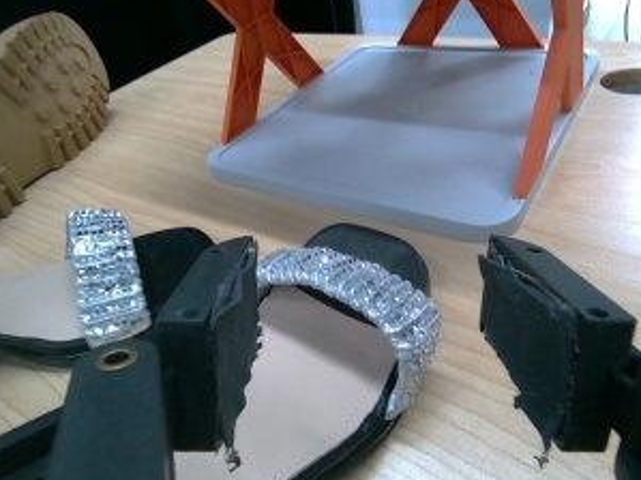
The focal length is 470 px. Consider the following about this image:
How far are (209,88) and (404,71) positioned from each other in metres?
0.222

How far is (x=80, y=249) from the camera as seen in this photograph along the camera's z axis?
9.69 inches

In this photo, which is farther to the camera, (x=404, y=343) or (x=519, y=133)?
(x=519, y=133)

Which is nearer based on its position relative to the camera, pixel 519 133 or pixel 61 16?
pixel 519 133

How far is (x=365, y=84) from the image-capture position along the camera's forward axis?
16.82 inches

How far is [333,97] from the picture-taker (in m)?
0.419

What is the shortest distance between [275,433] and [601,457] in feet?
0.380

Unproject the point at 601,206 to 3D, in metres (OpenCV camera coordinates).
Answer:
(0.158, -0.019, 0.257)

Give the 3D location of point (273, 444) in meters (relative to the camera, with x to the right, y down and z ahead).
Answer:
(-0.017, 0.073, 0.166)

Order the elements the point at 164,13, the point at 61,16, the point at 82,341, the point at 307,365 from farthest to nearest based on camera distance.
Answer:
the point at 164,13 > the point at 61,16 > the point at 82,341 > the point at 307,365

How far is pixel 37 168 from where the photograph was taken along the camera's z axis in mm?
423

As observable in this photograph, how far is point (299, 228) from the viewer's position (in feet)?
0.976

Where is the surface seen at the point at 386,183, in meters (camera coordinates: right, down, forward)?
(0.043, -0.037, 0.300)

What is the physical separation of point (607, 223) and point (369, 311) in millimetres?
160

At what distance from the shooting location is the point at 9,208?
38.8 cm

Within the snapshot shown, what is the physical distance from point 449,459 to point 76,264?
0.197 metres

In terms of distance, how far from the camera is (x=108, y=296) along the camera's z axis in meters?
0.230

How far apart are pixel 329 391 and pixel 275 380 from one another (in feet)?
0.077

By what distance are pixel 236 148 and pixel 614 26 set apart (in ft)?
6.337

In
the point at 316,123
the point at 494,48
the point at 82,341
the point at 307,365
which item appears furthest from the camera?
the point at 494,48

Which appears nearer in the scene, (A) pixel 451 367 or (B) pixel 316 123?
(A) pixel 451 367

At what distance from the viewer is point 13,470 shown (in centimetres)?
6.2

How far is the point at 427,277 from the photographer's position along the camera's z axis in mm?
227
